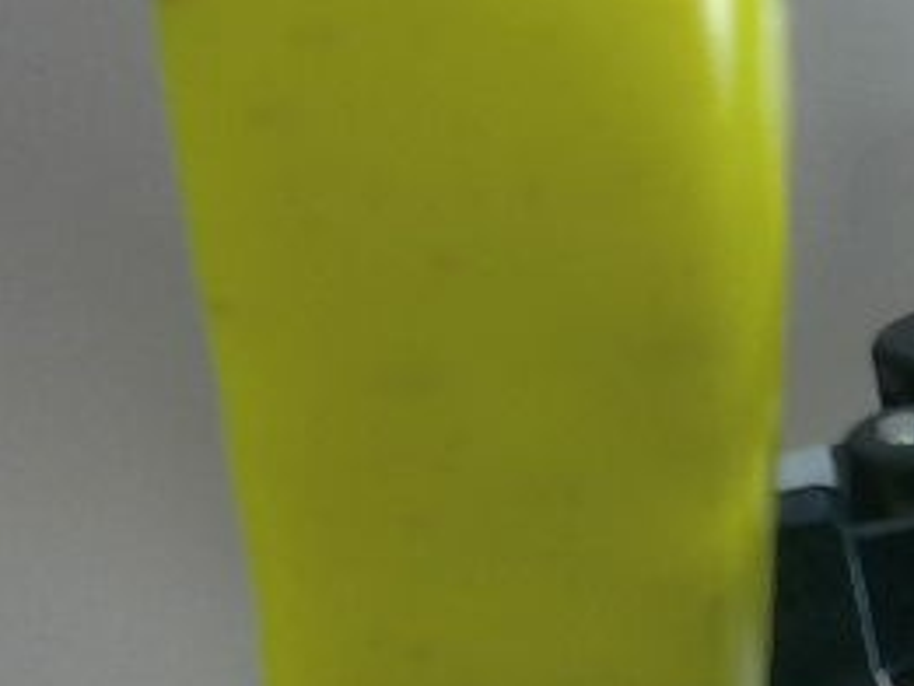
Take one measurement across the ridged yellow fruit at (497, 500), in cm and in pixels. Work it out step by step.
Actual span ≈ 4.1 cm
Opposite edges: (239, 500), (768, 500)
Span in pixels = 768 - 239 = 529 px
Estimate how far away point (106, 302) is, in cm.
42.4
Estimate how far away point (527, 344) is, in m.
0.12
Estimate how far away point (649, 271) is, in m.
0.11
